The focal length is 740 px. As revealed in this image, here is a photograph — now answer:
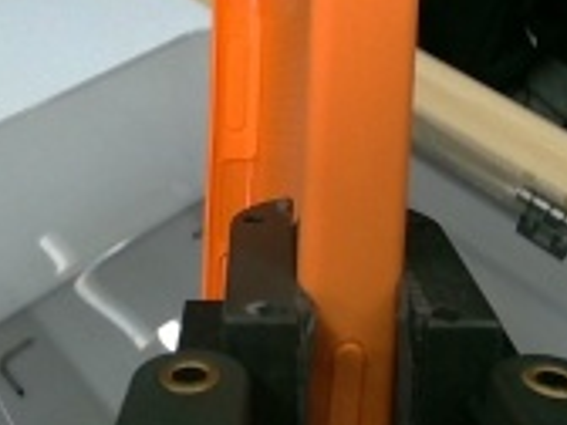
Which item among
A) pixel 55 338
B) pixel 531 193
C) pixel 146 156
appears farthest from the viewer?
pixel 146 156

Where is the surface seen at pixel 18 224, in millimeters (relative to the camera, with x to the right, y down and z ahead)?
(-112, 5, 307)

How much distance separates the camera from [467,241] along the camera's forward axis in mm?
365

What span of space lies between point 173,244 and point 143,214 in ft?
0.091

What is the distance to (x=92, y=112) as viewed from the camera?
1.015ft

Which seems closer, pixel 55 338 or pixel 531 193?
pixel 531 193

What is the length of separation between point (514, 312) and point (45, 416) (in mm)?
209

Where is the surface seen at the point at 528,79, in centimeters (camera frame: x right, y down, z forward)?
(54.1, -29.6, 164.3)

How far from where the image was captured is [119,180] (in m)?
0.350

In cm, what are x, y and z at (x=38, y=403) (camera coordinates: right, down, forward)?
(-10.1, 7.8, 29.8)

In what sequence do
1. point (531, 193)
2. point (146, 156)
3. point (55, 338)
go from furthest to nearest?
1. point (146, 156)
2. point (55, 338)
3. point (531, 193)

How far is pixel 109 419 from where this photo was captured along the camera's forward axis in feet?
0.967

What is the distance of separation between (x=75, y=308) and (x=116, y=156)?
7.2 centimetres

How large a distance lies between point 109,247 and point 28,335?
0.194 ft

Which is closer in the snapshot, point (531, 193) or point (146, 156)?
point (531, 193)

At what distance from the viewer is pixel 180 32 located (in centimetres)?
49.1

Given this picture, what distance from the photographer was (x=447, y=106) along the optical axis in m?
0.470

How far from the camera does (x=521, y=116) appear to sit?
0.466m

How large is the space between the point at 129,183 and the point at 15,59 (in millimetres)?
170

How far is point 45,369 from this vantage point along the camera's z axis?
1.016 ft

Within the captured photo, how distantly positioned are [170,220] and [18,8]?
24.2 centimetres

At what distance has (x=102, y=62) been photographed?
46.6 cm
